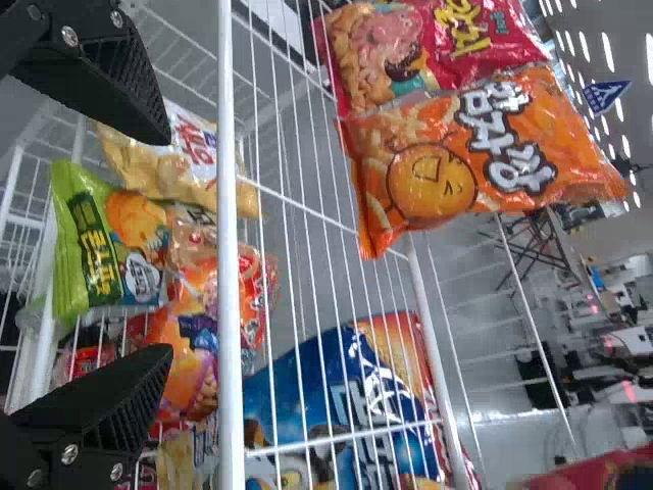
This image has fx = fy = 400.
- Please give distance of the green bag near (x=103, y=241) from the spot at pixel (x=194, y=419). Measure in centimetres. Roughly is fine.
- about 22 cm
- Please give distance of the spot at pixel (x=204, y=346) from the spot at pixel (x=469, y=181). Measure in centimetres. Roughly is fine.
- about 32 cm
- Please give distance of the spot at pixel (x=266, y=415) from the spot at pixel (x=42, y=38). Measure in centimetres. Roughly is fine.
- about 36 cm
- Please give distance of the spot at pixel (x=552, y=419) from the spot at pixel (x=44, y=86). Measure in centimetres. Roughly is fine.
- about 456 cm
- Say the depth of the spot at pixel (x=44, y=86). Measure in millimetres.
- about 114 mm
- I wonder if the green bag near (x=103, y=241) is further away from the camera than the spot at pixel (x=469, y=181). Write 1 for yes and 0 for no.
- 1
